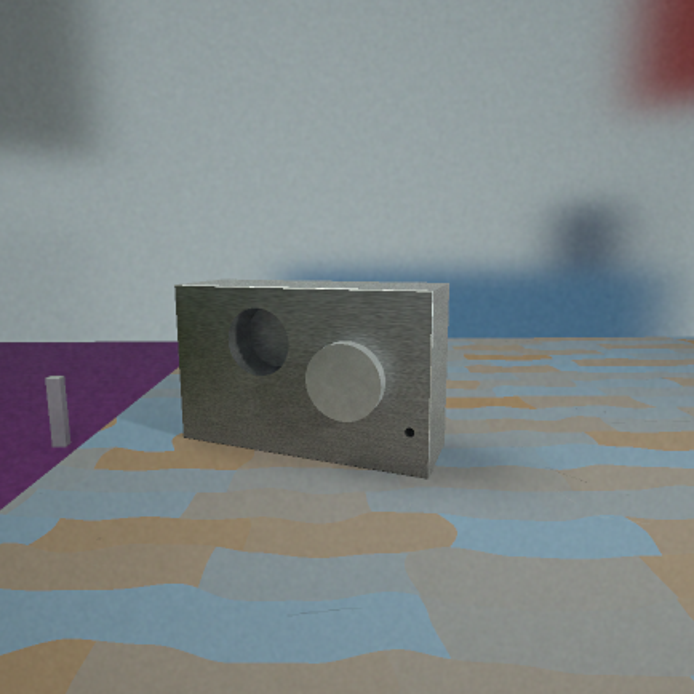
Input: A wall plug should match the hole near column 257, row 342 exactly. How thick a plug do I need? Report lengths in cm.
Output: 4.2 cm
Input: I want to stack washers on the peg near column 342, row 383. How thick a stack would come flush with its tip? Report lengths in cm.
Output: 0.9 cm
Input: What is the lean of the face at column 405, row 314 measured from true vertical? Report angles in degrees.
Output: 0°
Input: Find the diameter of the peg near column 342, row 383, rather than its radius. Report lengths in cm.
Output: 4.4 cm
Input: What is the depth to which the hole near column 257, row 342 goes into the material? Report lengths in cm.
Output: 2.5 cm
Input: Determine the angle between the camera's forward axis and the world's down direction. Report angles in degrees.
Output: 78°
